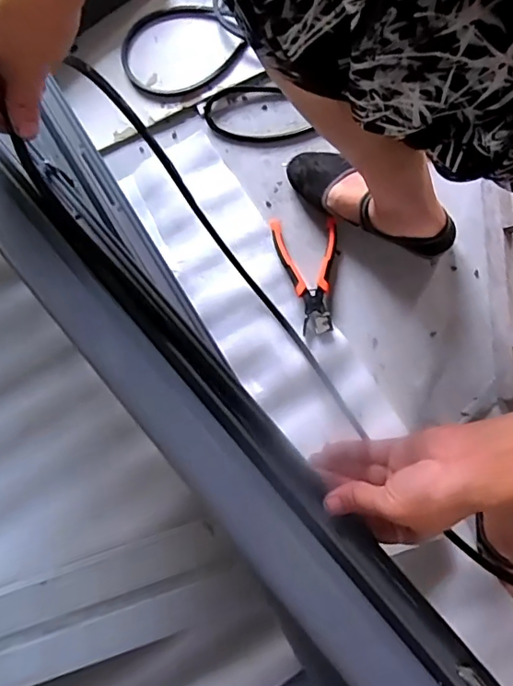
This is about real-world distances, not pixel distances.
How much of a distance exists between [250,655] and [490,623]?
0.929 feet

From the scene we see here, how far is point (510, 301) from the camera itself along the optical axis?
25.98 inches

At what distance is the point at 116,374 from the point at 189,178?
46.1 cm

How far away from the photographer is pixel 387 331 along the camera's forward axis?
706 millimetres

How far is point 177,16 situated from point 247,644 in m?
0.890

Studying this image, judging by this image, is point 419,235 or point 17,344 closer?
point 419,235

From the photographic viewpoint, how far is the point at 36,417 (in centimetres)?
74.0

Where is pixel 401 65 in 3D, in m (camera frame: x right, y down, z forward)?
(0.104, -0.199, 0.339)

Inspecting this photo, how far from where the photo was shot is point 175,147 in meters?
0.763

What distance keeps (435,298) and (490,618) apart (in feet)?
1.283

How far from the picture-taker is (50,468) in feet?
2.408

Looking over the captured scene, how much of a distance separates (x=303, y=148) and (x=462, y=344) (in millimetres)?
369

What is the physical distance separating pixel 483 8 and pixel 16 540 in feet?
2.535

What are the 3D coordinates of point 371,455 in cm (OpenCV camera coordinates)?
(9.8, 9.0, 43.8)

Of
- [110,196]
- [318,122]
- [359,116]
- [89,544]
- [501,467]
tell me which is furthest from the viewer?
[89,544]

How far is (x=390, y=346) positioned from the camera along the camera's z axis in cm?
70.3

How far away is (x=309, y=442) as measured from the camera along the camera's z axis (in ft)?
2.319

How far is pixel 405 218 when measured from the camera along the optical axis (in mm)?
604

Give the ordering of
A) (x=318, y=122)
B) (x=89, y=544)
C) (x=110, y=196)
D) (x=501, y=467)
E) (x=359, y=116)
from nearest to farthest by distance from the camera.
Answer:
1. (x=501, y=467)
2. (x=359, y=116)
3. (x=318, y=122)
4. (x=110, y=196)
5. (x=89, y=544)

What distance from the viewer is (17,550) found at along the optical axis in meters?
0.728

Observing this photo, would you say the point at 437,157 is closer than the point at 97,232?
Yes

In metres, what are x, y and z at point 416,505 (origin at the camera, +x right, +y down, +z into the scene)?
(0.111, 0.108, 0.361)

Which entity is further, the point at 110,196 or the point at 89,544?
the point at 89,544
